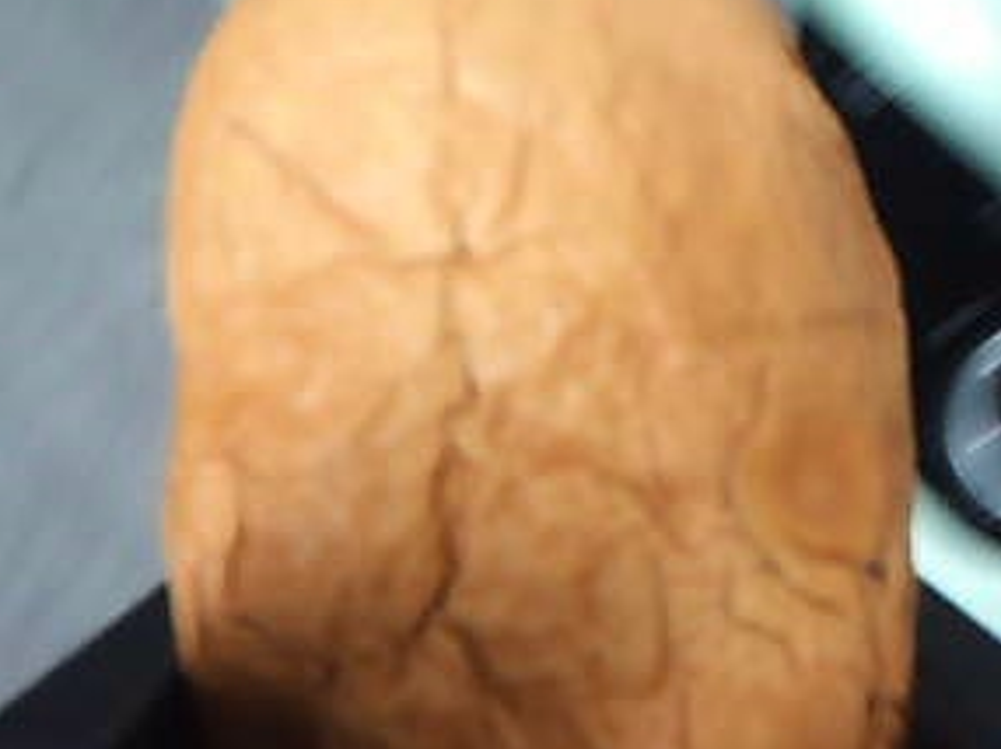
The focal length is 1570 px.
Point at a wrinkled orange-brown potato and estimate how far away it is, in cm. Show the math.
Position in the image: (544, 484)
Opposite edges: (173, 465), (911, 465)
Size in the image = 911 - 173 = 738 px
Actual size ≈ 4.7 cm
Depth = focal length × actual size / size in the image = 1570 × 4.7 / 738 = 10.0 cm
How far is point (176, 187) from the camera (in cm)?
10.6
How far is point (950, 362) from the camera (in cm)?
26.3
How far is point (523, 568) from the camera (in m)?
0.091
